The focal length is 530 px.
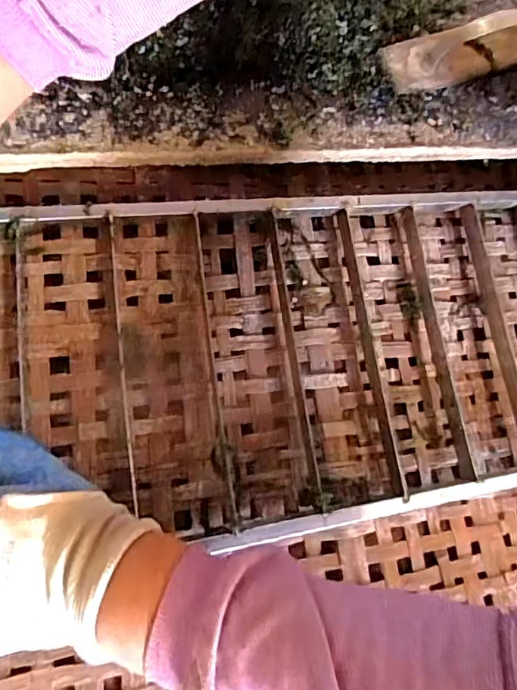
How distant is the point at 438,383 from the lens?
1.513ft

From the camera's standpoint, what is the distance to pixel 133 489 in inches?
15.06

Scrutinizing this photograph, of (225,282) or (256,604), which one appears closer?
(256,604)

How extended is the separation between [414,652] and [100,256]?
0.308 m

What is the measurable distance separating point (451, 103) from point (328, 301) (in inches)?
8.84

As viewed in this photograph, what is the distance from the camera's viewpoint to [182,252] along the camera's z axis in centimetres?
41.3

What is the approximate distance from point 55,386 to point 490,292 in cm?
37.7

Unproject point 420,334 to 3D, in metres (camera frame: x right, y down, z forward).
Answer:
(0.139, -0.011, 0.461)

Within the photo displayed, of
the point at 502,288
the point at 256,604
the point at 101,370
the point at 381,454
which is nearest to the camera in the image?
the point at 256,604

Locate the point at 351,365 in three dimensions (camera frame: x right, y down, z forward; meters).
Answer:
(0.076, 0.014, 0.440)

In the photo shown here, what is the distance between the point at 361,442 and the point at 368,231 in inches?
7.01

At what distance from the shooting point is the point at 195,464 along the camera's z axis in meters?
0.397

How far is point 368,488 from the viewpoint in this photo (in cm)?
42.6

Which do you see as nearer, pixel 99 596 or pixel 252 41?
pixel 99 596

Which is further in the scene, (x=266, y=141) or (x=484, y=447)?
(x=484, y=447)

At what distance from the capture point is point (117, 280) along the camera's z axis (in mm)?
398

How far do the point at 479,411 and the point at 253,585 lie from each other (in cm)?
27.5

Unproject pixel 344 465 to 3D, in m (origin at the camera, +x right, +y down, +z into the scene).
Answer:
(0.066, 0.089, 0.424)

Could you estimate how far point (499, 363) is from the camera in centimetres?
48.0

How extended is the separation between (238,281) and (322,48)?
21.6 cm

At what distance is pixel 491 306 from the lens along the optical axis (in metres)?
0.484

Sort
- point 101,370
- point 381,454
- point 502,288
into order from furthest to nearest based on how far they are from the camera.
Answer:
point 502,288 > point 381,454 > point 101,370

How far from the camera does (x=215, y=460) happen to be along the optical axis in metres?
0.401
